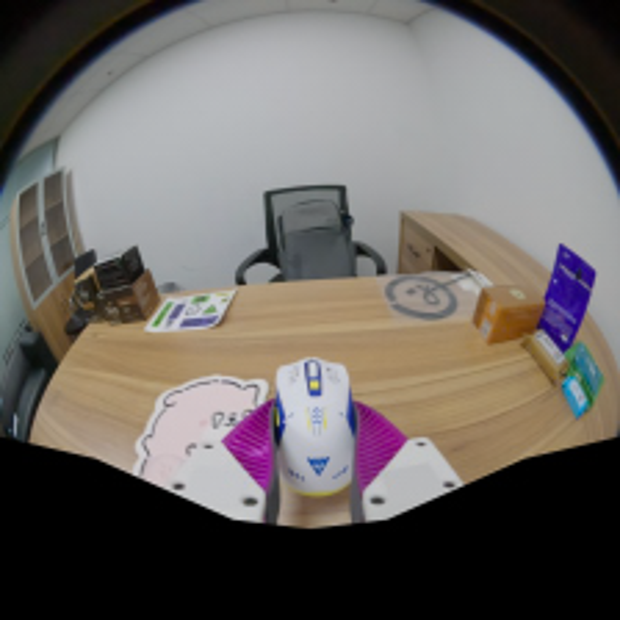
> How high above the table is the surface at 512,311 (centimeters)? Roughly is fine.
Its height is 7 centimeters.
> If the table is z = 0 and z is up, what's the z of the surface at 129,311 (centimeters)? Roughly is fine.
Its height is 4 centimeters.
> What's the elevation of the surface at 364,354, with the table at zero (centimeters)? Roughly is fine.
It's 0 centimeters up.
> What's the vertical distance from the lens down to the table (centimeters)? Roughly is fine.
The camera is at 26 centimeters.
